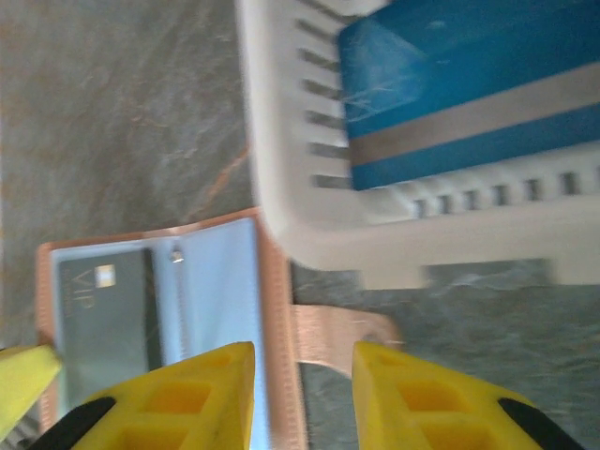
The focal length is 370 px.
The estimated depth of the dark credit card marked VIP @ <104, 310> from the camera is 18.7 centimeters.
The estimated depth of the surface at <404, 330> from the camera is 11.4 centimeters.
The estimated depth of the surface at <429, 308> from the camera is 10.8 centimeters.
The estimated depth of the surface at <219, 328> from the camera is 16.5 centimeters.
